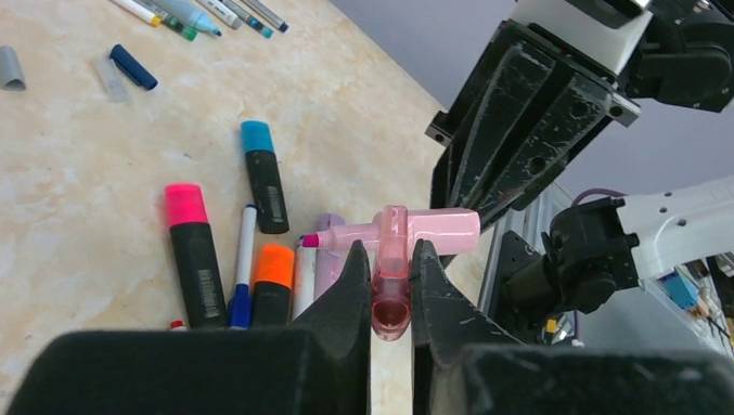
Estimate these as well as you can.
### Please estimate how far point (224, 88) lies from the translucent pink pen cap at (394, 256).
34.8 cm

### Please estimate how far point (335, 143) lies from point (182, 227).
20.6 cm

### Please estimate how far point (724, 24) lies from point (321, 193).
32.7 cm

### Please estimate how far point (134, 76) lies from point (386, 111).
29.4 cm

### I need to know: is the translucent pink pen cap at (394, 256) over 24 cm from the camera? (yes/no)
no

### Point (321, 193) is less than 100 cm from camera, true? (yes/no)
yes

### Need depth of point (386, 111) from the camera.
58.6 cm

